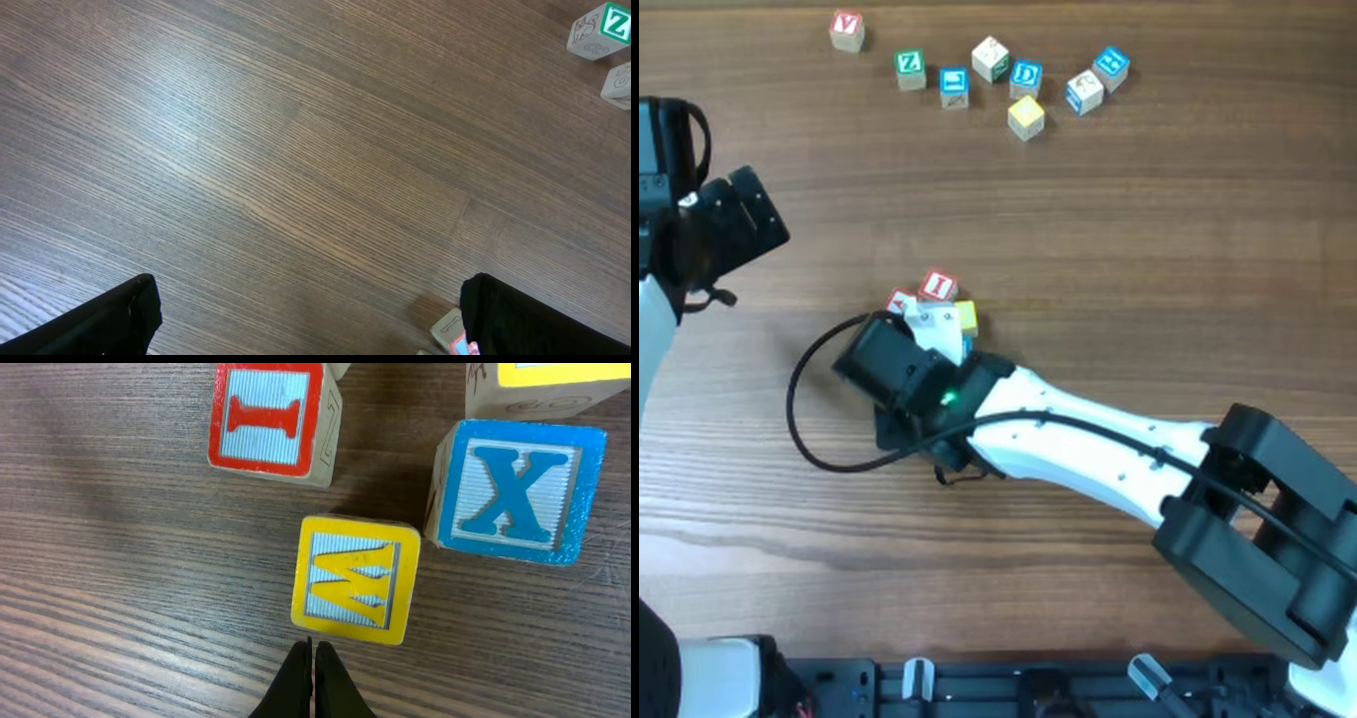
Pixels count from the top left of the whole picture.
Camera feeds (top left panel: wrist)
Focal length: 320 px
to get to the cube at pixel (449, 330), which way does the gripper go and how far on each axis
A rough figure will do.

10 cm to the right / 14 cm down / 10 cm forward

